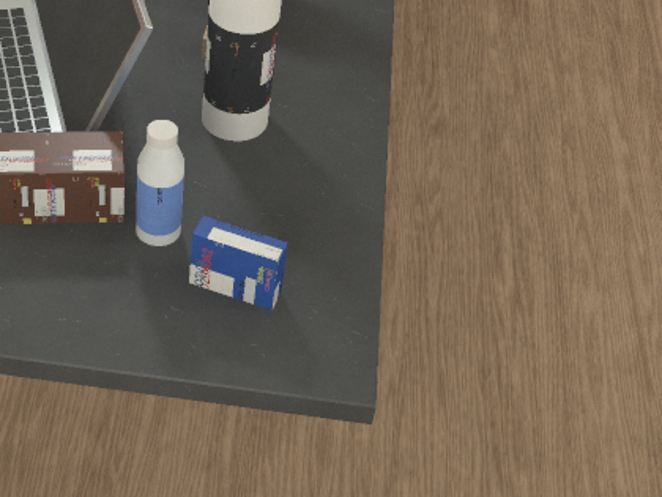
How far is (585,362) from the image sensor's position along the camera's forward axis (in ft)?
8.106

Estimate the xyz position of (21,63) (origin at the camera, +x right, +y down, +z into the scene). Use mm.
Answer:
(-360, -214, 1514)

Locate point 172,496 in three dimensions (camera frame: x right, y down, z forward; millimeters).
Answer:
(-258, 402, 2160)

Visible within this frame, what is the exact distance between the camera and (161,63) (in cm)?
156.3

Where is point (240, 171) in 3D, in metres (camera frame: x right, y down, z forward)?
(-0.099, -0.085, 1.450)

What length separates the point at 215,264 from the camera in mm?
1295

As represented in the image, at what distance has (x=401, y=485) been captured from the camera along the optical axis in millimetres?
2233

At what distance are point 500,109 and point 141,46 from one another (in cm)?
173.1

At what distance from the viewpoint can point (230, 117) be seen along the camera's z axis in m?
1.458

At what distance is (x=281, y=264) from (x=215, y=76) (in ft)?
0.854

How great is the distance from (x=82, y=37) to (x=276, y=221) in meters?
0.299

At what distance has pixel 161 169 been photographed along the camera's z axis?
1.284 m

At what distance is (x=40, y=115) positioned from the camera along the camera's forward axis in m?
1.454

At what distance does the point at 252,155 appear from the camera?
1.470 meters

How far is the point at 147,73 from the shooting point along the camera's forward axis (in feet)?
5.077
